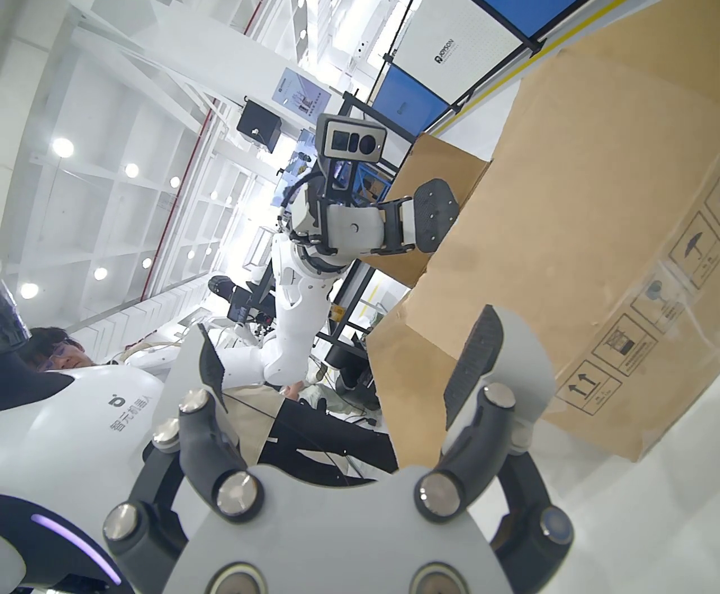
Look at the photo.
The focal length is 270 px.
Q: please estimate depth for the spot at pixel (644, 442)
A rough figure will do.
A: It's roughly 22 cm from the lens.
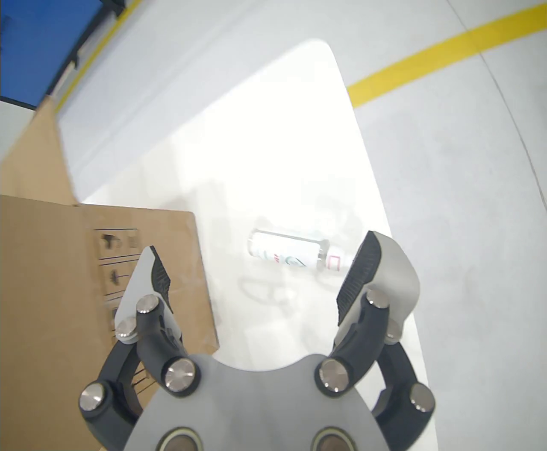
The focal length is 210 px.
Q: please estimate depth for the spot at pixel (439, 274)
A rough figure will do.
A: It's roughly 65 cm from the lens.
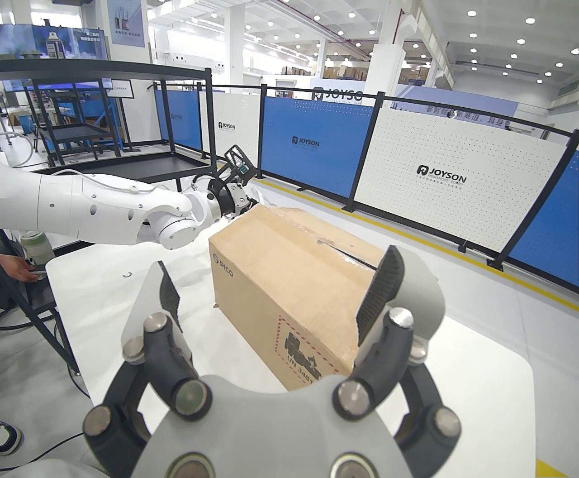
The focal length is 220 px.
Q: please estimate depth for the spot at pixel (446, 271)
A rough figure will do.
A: It's roughly 172 cm from the lens.
